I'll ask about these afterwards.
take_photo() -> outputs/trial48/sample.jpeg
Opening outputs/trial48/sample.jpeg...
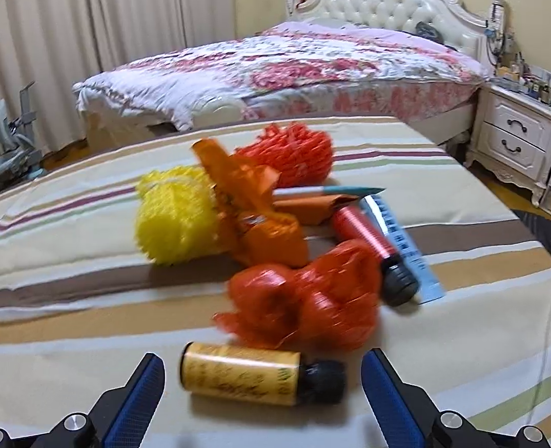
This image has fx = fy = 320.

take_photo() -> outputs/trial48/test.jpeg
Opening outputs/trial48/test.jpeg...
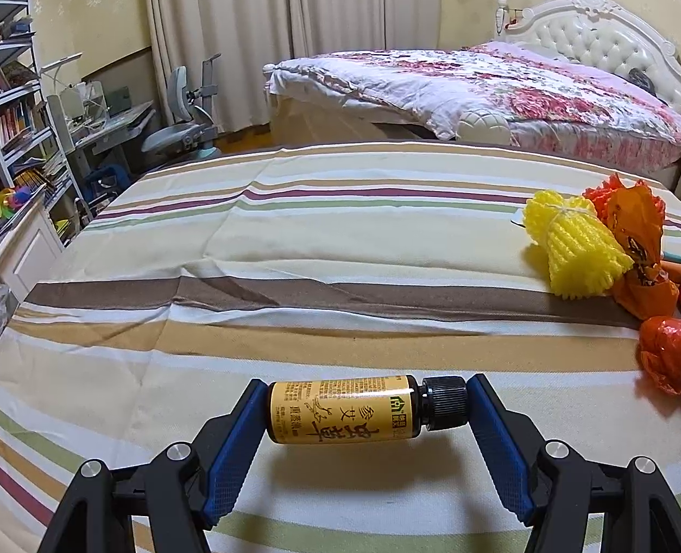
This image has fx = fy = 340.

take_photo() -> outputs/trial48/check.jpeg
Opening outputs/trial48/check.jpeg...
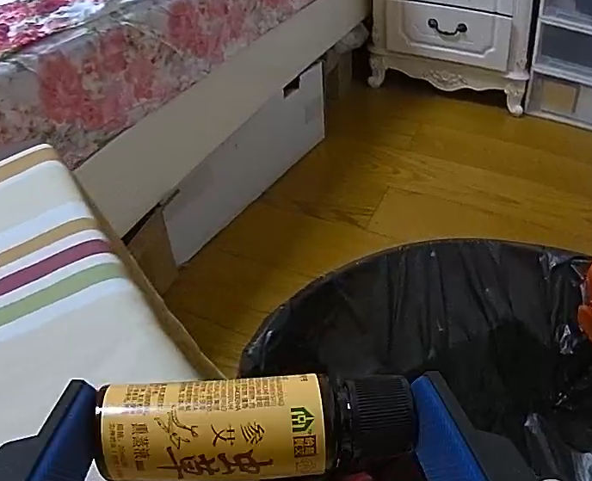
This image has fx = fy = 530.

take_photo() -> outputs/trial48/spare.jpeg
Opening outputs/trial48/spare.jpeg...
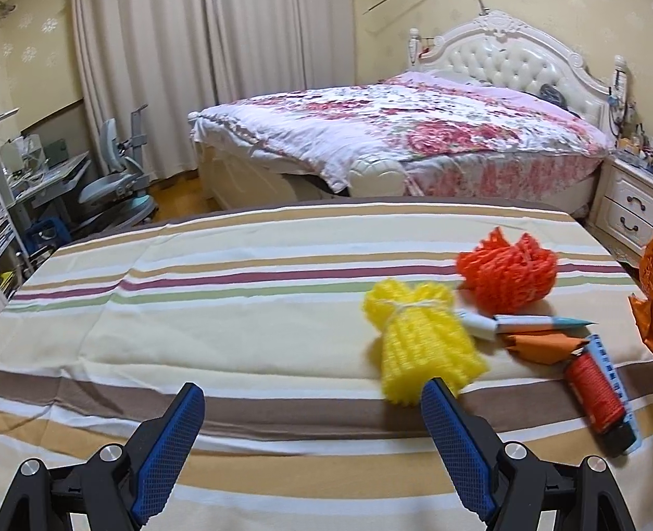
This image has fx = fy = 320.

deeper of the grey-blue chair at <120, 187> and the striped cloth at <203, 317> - the grey-blue chair
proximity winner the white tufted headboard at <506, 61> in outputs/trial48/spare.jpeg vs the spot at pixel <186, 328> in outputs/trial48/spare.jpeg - the spot at pixel <186, 328> in outputs/trial48/spare.jpeg
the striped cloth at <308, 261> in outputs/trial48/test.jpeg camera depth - 0.219 meters
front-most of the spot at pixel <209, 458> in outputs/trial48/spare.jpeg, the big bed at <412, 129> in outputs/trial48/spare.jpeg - the spot at pixel <209, 458> in outputs/trial48/spare.jpeg
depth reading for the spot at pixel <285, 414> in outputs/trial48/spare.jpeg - 0.161 meters
